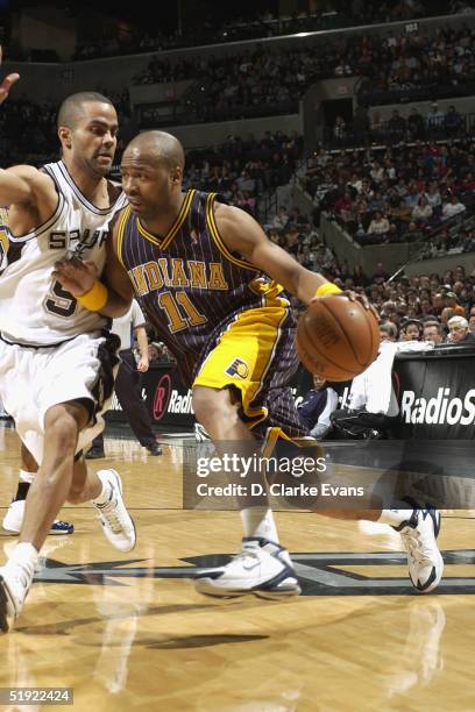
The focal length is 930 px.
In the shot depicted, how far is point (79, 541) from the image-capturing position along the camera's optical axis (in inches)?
179

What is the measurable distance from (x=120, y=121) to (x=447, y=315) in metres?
17.0

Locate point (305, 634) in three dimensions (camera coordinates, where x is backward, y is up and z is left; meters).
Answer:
(-2.81, -0.84, -0.21)

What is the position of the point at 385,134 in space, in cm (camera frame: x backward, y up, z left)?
(-2066, 491, -329)

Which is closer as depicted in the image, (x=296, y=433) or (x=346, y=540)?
(x=296, y=433)

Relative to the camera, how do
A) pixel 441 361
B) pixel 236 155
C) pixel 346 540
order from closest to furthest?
pixel 346 540 < pixel 441 361 < pixel 236 155

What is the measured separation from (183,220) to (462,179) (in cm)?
1585

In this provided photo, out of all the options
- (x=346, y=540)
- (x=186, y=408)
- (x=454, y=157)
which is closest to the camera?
(x=346, y=540)

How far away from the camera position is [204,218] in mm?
3287

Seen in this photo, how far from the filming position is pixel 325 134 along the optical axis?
73.9 ft

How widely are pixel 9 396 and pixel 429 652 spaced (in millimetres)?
1807

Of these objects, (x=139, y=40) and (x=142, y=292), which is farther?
(x=139, y=40)

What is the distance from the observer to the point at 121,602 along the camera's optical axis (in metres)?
3.27

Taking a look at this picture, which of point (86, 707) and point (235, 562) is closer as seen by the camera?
point (86, 707)

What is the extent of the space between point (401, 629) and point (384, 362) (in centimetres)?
600

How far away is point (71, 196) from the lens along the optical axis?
348cm

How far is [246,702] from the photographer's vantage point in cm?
215

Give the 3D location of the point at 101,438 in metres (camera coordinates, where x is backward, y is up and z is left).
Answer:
(-8.98, -0.79, 1.31)

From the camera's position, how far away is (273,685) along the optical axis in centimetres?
227

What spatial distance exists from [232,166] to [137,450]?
14.3 m

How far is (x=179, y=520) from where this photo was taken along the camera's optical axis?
5.23 metres

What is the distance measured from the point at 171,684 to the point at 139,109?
24.8 m

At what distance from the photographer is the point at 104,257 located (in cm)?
363
